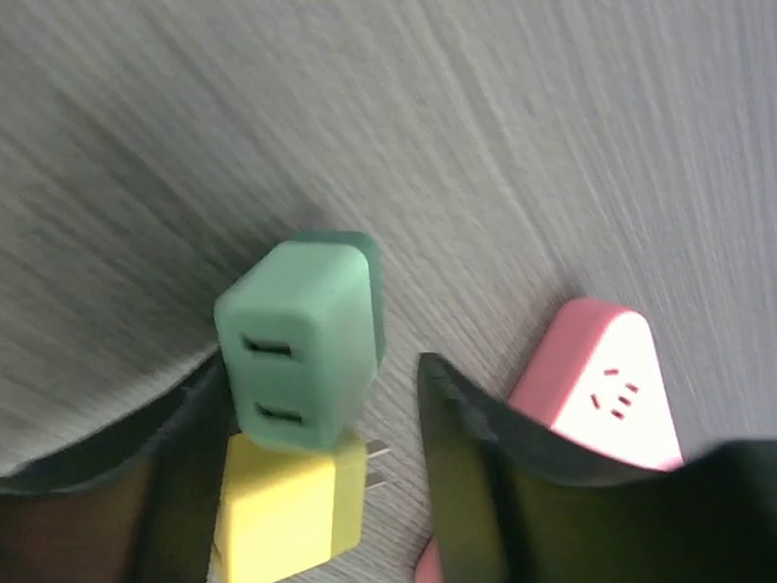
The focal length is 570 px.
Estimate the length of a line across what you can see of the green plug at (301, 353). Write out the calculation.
True size ≈ 5.1 cm
Edge pixels: (294, 239), (307, 450)
Apparent size = sqrt((307 - 294)^2 + (450 - 239)^2) = 211 px
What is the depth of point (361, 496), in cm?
17.0
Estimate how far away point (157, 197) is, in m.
0.136
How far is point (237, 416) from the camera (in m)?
0.147
